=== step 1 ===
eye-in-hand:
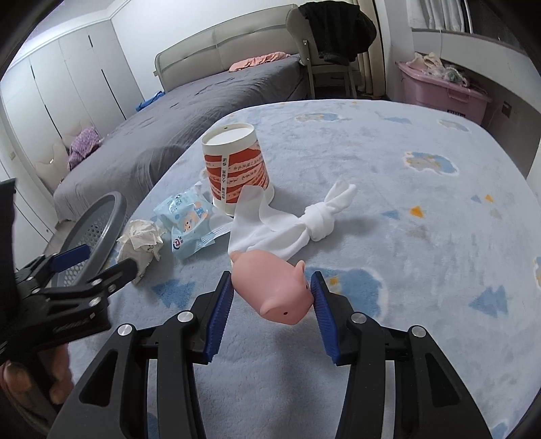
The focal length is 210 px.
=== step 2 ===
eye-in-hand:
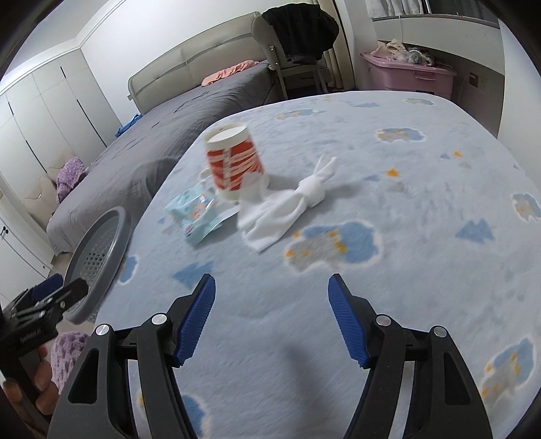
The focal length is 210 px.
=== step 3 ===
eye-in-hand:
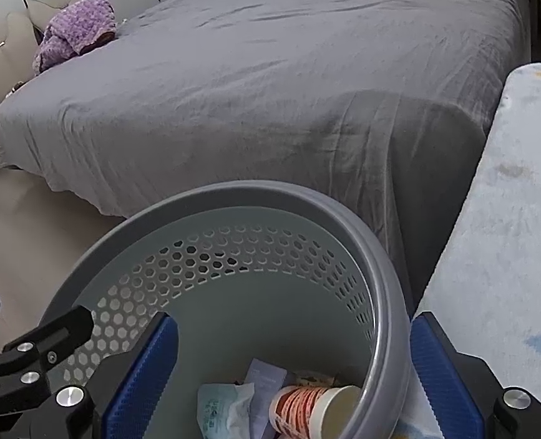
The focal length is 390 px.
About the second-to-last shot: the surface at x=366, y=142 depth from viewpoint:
10 inches
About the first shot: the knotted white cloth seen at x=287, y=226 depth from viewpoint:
7 inches
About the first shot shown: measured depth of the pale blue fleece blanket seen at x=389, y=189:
8 inches
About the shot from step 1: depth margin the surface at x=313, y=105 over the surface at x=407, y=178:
8 inches
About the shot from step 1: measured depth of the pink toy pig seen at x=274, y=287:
4 inches
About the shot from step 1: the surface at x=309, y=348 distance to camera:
5 inches
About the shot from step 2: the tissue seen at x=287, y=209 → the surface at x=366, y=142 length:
7 inches
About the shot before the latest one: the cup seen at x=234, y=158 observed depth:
8 inches
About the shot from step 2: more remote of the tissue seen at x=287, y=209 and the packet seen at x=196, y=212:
The packet
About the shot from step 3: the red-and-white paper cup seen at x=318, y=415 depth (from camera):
12 inches
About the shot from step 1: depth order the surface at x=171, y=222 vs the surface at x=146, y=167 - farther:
The surface at x=146, y=167
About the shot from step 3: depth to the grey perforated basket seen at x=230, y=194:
12 inches
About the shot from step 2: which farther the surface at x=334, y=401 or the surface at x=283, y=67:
The surface at x=283, y=67
